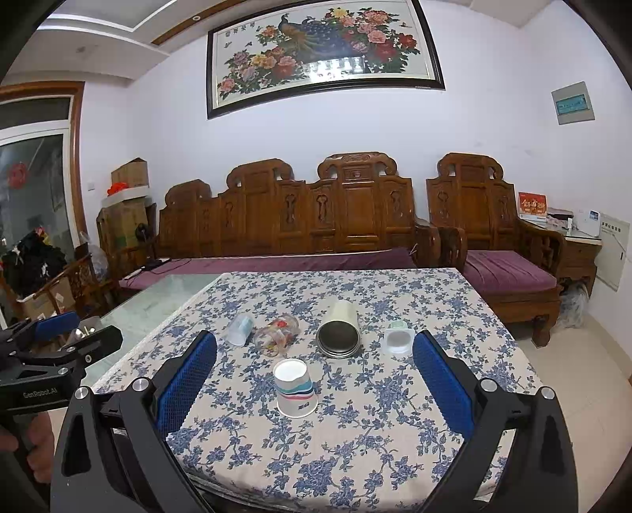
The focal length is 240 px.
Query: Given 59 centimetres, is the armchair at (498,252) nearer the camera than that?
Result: no
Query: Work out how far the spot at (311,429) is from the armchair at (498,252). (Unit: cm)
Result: 152.0
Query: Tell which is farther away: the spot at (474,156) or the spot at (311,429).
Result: spot at (474,156)
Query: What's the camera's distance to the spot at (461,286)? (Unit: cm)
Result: 70.7
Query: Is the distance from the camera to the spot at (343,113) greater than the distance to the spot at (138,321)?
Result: yes
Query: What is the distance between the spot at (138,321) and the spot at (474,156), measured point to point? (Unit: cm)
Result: 202.8
